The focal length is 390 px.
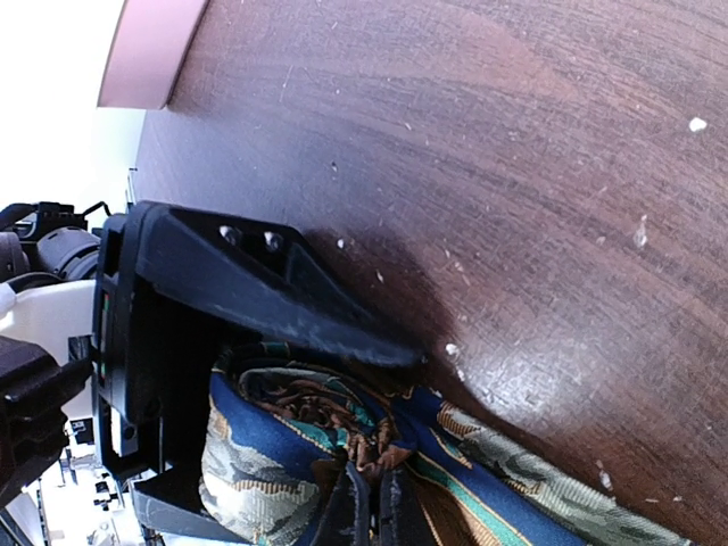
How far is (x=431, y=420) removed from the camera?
0.319ft

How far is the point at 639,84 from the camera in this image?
2.36 inches

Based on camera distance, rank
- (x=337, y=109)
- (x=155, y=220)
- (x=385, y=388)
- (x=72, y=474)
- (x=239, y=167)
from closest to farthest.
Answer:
(x=155, y=220) < (x=385, y=388) < (x=337, y=109) < (x=239, y=167) < (x=72, y=474)

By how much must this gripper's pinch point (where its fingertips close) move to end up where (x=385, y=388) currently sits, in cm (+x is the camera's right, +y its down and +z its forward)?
(0.3, -1.9, 2.1)

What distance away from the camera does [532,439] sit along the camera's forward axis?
0.259ft

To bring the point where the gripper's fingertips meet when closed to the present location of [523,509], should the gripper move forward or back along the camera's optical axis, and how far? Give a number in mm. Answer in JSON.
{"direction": "back", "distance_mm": 22}

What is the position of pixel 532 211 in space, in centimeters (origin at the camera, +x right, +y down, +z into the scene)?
(3.7, -1.3, 8.1)

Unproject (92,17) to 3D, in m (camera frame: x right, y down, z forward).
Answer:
(-0.441, -0.403, 0.410)

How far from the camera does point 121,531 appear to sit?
681 mm

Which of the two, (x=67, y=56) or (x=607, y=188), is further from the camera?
(x=67, y=56)

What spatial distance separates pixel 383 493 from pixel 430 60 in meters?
0.115

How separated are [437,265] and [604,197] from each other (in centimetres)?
4.7

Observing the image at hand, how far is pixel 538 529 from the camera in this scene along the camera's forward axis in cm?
6.6

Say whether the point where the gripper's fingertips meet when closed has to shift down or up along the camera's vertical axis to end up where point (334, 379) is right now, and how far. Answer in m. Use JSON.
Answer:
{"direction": "up", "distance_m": 0.023}

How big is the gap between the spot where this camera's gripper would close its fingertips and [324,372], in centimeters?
3.3

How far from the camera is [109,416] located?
0.114 meters

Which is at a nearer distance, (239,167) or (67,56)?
(239,167)

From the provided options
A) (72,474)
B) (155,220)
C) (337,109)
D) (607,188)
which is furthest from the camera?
(72,474)

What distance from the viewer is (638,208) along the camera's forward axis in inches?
2.47

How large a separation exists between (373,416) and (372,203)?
6.4 centimetres

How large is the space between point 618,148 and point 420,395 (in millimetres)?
80

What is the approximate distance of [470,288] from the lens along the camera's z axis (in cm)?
9.4

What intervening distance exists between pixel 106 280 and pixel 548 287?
12.6cm

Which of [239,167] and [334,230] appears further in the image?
[239,167]

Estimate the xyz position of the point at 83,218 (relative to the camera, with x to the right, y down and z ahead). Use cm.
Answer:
(-18.2, -3.3, 19.7)

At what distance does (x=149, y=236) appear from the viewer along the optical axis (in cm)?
9.3

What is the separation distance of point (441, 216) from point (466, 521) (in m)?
0.078
